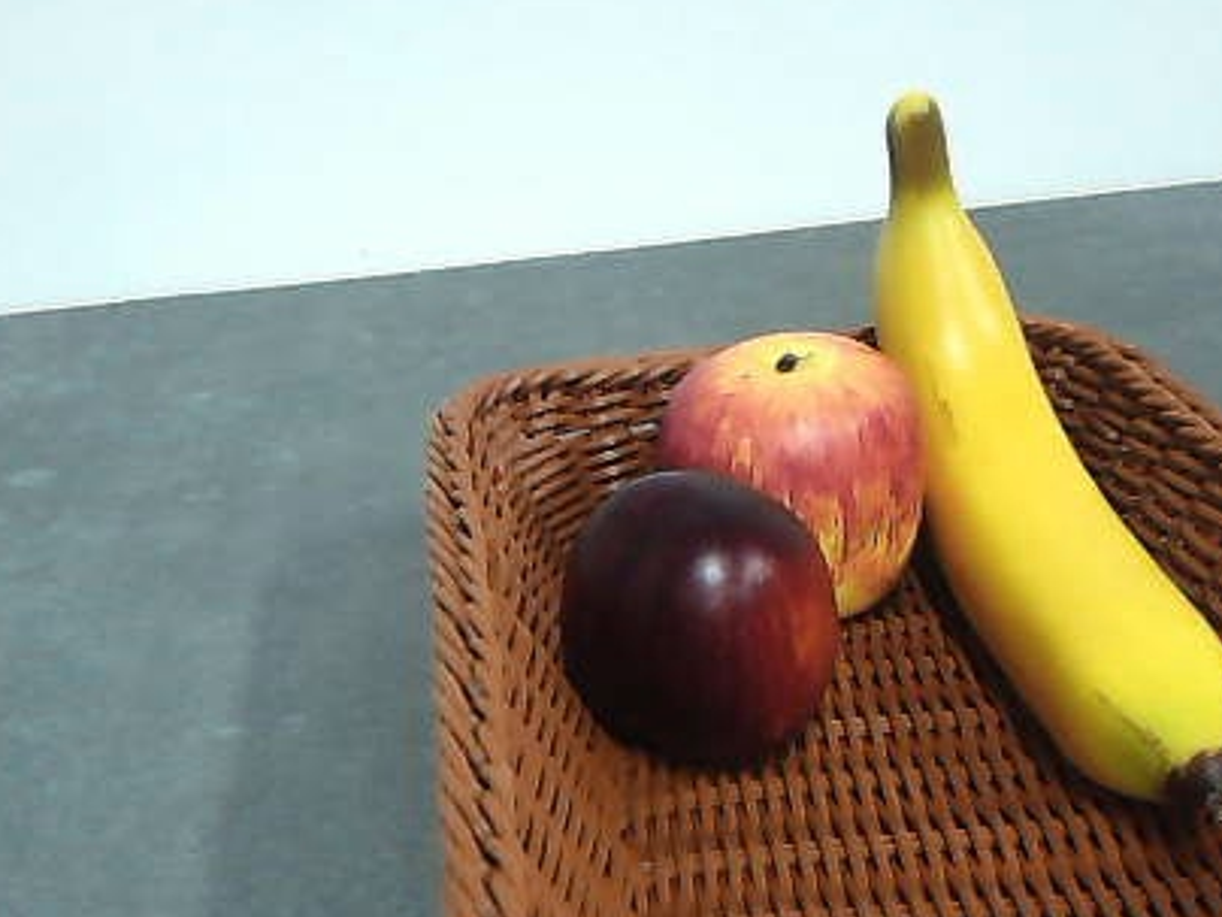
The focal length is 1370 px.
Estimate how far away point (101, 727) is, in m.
0.378
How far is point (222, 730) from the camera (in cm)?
37.2
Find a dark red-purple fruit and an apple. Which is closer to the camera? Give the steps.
Dark red-purple fruit: at (697, 600), depth ≈ 29.6 cm
Apple: at (806, 416), depth ≈ 33.5 cm
Comparison: 29.6 < 33.5
Closer to the camera: dark red-purple fruit
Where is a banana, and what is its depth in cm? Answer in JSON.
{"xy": [1108, 652], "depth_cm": 29.2}
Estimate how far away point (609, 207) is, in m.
0.708
